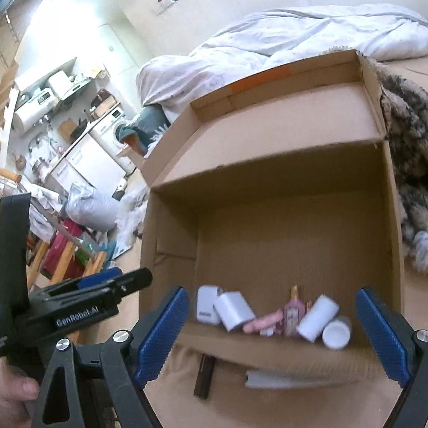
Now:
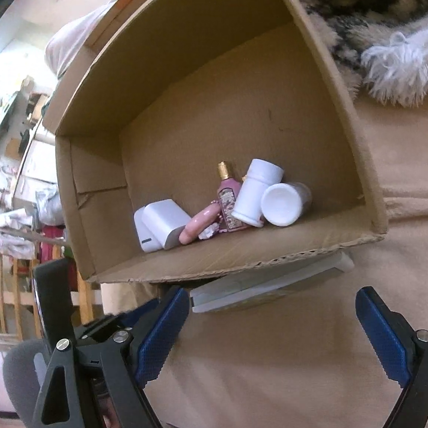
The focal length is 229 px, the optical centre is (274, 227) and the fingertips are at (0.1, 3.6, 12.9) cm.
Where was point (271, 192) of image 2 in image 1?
[332, 326]
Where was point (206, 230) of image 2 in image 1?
[267, 329]
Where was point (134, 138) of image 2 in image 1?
[216, 224]
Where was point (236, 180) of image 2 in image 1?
[301, 302]
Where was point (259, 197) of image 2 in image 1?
[322, 326]
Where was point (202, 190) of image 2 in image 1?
[267, 295]
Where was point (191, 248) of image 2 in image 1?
[251, 339]
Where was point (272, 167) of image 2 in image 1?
[334, 306]
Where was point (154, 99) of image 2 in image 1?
[245, 202]
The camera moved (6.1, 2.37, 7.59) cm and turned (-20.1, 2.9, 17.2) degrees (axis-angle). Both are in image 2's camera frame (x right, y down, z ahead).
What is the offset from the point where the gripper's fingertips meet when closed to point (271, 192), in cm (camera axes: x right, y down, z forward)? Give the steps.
Match in image 1: (332, 326)
Lens distortion: too large to triangulate
Depth by eye ≈ 14.2 cm
Right of the camera = (x - centre x) * depth / focal length = (271 - 274) * 14.2 / 229 = -0.2 cm
Down from the camera = (y - centre y) * depth / focal length = (192 - 227) * 14.2 / 229 = -2.2 cm
From the fingertips = (right, down, depth) - fingertips = (-0.2, -2.2, 14.2) - (0.1, 3.6, 12.9) = (-0.3, -5.8, 1.3) cm
Between the fingers? no
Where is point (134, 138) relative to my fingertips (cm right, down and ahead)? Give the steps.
Match in image 1: (216, 224)
Lens distortion: too large to triangulate
Depth by eye ≈ 23.7 cm
Right of the camera ≈ -17.8 cm
Down from the camera ≈ -11.4 cm
From the fingertips = (right, down, depth) - fingertips = (-17.8, -11.4, 23.7) - (0.1, 3.6, 12.9) = (-17.9, -15.0, 10.8) cm
Between the fingers? no
